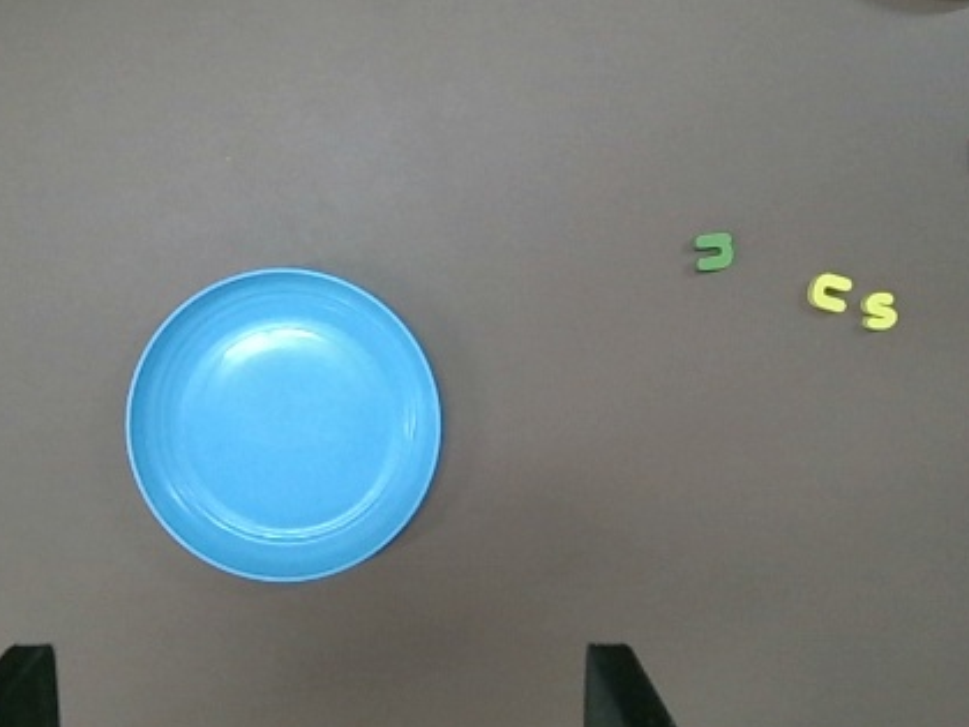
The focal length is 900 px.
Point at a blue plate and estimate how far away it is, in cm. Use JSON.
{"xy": [284, 405], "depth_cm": 58.0}
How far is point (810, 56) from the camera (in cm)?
58.7
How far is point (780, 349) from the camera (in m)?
0.59
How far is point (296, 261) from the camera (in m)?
0.59
